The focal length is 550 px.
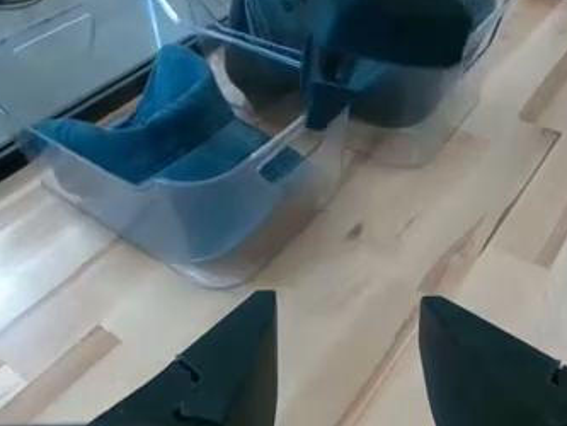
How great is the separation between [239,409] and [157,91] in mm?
388

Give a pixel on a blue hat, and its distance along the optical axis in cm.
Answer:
[164,123], 39.0 cm

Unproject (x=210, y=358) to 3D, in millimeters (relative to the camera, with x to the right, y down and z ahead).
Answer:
(-10, 20, 76)

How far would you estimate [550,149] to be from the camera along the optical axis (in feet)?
1.49

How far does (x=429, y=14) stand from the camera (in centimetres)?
20.6

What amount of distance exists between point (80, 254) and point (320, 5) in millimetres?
269

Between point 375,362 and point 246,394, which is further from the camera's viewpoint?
point 375,362

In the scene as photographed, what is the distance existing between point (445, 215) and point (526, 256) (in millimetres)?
65

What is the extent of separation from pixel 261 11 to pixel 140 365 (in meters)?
0.30

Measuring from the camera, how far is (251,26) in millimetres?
475

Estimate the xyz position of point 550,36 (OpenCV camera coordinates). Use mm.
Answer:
(289, -190, 585)

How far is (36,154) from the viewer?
0.44m

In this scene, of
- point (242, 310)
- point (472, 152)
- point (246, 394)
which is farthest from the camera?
point (472, 152)

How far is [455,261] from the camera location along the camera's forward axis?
377mm

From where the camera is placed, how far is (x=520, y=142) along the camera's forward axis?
0.46 metres

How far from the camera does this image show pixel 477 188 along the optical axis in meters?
0.43

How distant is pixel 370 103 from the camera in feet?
1.53

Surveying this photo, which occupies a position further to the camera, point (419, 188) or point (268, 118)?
point (268, 118)
